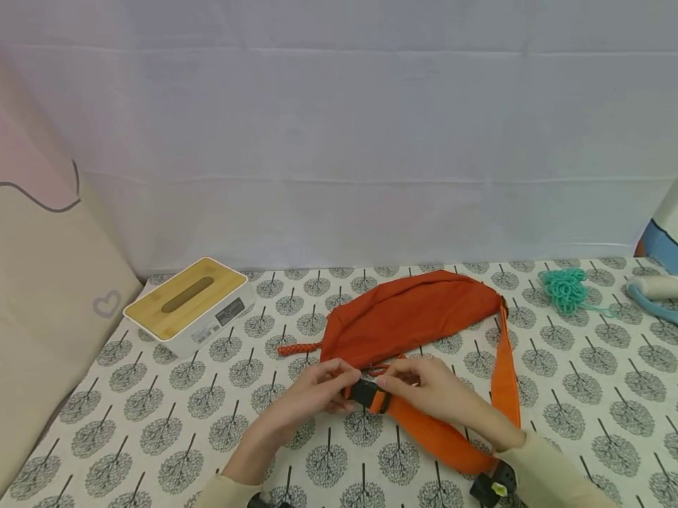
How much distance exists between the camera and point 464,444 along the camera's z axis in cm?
38.4

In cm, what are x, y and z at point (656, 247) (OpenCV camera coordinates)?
(61.4, -1.4, 58.4)

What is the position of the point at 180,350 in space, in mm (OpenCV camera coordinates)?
(-247, 170, 567)

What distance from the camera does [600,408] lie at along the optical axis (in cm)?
41.3

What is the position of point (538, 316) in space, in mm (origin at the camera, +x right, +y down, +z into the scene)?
(336, 116, 530)

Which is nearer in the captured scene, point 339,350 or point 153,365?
point 339,350

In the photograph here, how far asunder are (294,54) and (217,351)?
0.480m

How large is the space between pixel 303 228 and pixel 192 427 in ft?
1.172

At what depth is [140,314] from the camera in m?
0.555

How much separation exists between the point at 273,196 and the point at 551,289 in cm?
49.1

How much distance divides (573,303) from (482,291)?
150 millimetres

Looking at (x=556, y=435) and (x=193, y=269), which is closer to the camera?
(x=556, y=435)

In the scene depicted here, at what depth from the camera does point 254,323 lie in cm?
59.4

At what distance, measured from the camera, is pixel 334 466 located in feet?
1.358

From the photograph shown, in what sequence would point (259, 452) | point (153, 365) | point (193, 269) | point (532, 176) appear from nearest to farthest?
point (259, 452), point (532, 176), point (153, 365), point (193, 269)

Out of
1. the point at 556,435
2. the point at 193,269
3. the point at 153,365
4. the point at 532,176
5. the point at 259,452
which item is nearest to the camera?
the point at 259,452

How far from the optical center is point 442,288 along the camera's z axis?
1.806 ft

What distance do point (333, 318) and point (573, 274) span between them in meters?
0.410

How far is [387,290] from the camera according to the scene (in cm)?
55.0

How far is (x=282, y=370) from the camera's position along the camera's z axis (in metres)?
0.519

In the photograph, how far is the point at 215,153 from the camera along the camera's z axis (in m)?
0.503

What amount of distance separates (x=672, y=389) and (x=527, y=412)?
213 mm

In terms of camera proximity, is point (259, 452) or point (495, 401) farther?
point (495, 401)
